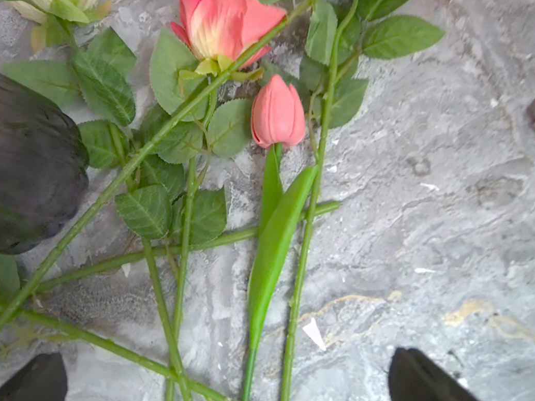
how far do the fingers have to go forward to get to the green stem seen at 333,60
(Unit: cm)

Looks like 18.9 centimetres.

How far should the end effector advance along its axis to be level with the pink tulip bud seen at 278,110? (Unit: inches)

That'd be 5.9 inches.

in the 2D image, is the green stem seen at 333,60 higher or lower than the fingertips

The green stem seen at 333,60 is higher in the 2D image.

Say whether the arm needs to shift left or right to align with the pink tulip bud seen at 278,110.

Pretty sure it's right.

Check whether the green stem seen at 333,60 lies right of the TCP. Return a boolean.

True

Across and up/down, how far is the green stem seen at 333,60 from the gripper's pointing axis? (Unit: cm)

Go 7.6 centimetres right and 3.9 centimetres up.

